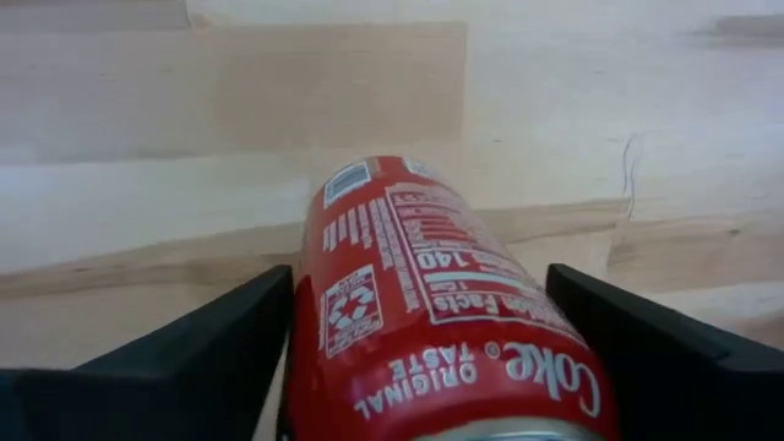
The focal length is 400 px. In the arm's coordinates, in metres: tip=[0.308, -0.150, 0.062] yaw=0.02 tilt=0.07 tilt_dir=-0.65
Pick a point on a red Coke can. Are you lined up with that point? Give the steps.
Red Coke can: pixel (428, 305)
Where the gripper would land: (407, 199)
Gap right in the image ≈ -0.008 m, ignoring height (the point only appears right of the landing spot because of the viewpoint)
Gap up in the image ≈ 0.021 m, ignoring height (the point only appears below the landing spot because of the viewpoint)
Image right, in the arm's axes = (cos(yaw), sin(yaw)) = (cos(0.02), sin(0.02)) = (1.000, 0.020)
Image up, in the arm's axes = (-sin(yaw), cos(yaw)) = (-0.020, 1.000)
Move = gap right * image right + gap up * image up = -0.008 * (1.000, 0.020) + 0.021 * (-0.020, 1.000) = (-0.008, 0.021) m
New position = tip + move = (0.308, -0.150) + (-0.008, 0.021) = (0.300, -0.129) m
Length of the move = sqrt((-0.008)^2 + 0.021^2) = 0.022 m
Lined up (within 0.02 m)? 0.022 >= 0.02, so no
